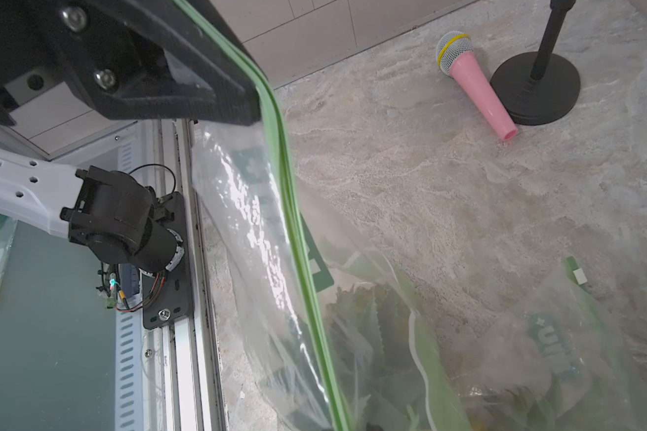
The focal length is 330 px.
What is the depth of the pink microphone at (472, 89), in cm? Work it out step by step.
Real size: about 15.7 cm
Endpoints: (444, 35), (495, 132)
Apparent size = sqrt((495 - 444)^2 + (132 - 35)^2) = 110 px
Depth = focal length * real size / apparent size = 330 * 15.7 / 110 = 47.1 cm
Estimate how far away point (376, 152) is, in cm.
49.6
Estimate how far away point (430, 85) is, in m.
0.52
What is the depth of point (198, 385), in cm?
42.7
